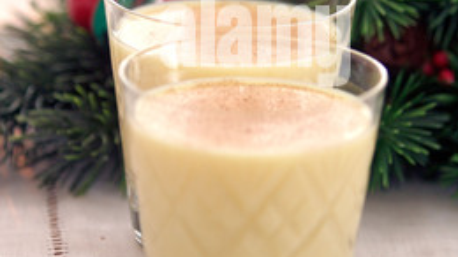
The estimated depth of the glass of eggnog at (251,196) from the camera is 48cm.
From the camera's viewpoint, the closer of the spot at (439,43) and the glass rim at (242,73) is the glass rim at (242,73).
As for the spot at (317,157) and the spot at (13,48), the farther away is the spot at (13,48).
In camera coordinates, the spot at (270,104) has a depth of 50cm.
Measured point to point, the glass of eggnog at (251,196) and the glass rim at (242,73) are 6cm apart.
